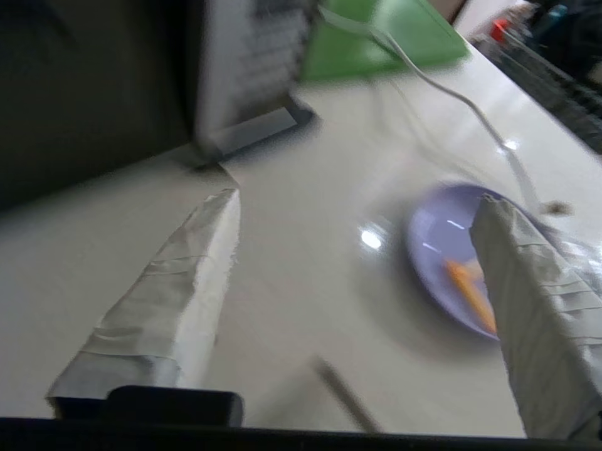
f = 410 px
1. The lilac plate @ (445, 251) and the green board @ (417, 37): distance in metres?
Somewhere around 0.378 metres.
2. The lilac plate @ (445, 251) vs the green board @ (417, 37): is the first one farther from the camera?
No.
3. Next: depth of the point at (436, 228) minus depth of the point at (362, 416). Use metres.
About 0.129 metres further away.
